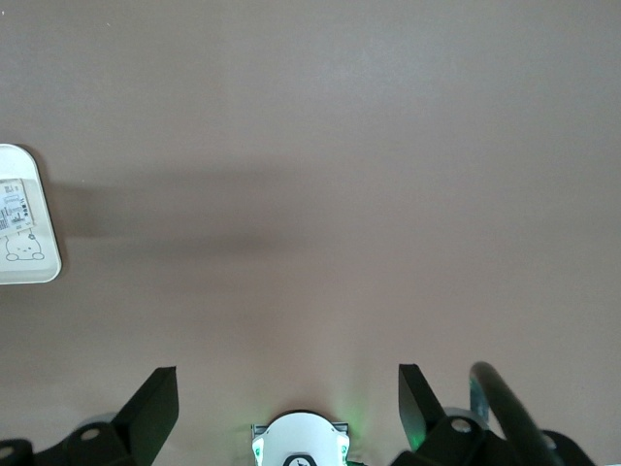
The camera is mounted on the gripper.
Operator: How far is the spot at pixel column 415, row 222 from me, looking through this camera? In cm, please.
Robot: 60.0 centimeters
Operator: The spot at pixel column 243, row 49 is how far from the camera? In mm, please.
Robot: 516 millimeters
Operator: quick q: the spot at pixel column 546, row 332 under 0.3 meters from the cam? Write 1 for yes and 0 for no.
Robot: 0
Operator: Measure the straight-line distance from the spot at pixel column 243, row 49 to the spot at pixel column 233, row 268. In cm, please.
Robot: 32.9 centimeters
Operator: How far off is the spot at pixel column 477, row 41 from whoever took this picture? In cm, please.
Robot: 51.8 centimeters
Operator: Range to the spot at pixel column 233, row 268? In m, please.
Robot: 0.618 meters
